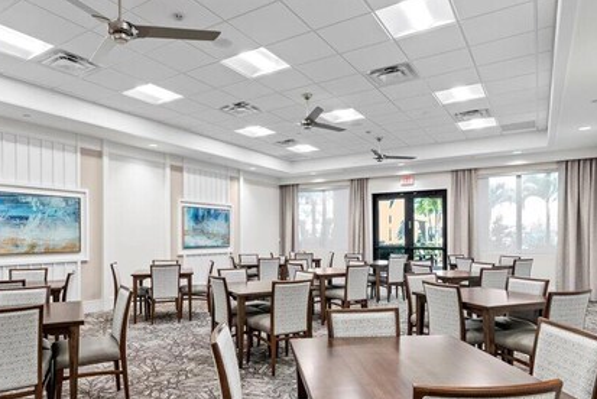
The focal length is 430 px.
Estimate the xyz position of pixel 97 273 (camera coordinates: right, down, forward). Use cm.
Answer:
(-349, 130, 715)

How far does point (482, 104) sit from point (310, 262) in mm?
3987

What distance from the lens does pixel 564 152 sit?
8586mm

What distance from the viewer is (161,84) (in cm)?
564

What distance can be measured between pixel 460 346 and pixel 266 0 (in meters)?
3.07

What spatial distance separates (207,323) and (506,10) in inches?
200

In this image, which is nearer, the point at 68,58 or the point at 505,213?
the point at 68,58

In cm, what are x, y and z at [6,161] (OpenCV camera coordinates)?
(-426, -54, 609)

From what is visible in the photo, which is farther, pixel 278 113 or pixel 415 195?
pixel 415 195

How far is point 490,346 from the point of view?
10.5 feet

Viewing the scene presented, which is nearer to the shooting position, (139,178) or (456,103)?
(456,103)

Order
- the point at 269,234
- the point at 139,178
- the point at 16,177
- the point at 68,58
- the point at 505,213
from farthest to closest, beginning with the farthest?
the point at 269,234 → the point at 505,213 → the point at 139,178 → the point at 16,177 → the point at 68,58

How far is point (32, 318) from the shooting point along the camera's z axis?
93.3 inches

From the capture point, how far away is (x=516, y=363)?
387cm

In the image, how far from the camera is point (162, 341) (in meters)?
4.91

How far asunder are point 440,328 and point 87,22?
417 centimetres

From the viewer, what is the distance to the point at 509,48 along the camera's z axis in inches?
185

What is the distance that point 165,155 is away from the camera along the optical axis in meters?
8.51

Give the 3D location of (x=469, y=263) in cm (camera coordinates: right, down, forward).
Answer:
(283, 110, 719)

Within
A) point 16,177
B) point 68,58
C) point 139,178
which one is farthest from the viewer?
point 139,178

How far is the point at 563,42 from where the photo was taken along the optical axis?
3.95m

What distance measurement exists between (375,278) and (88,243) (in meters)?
5.07

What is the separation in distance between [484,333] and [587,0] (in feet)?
8.13
